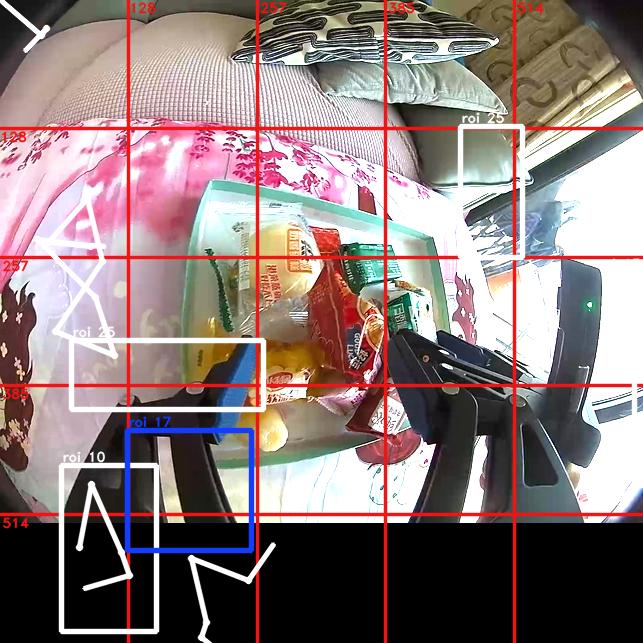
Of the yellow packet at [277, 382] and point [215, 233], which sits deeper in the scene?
point [215, 233]

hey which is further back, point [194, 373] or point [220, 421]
point [194, 373]

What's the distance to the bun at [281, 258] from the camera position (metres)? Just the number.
0.153

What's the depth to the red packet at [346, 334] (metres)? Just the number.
0.151

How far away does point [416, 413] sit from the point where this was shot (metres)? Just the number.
0.076

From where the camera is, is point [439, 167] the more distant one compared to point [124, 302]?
yes

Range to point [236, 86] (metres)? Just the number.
0.260

